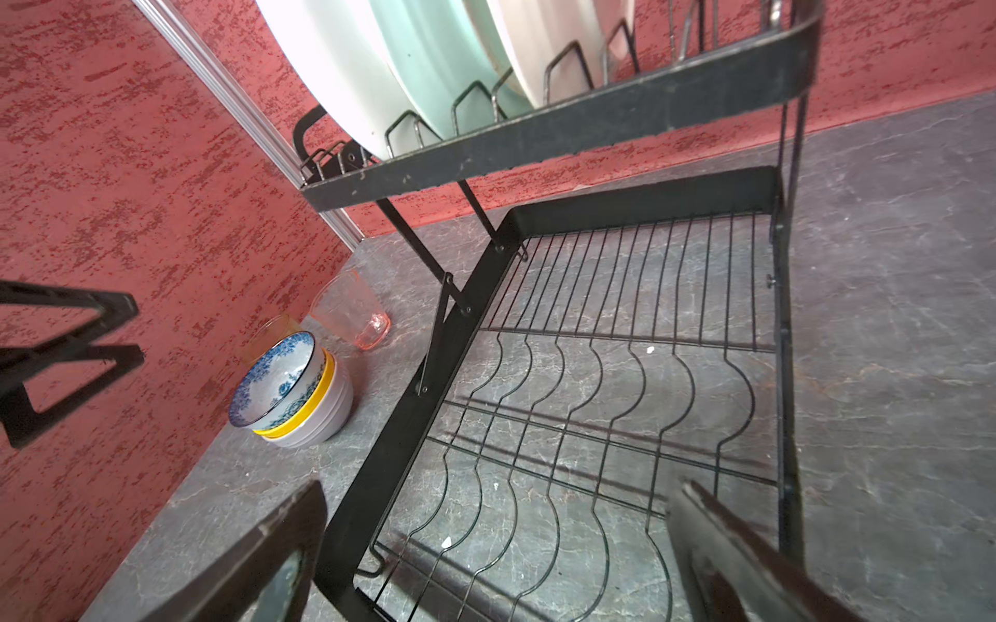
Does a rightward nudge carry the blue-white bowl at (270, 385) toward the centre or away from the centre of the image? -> toward the centre
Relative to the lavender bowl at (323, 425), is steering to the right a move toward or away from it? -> away from
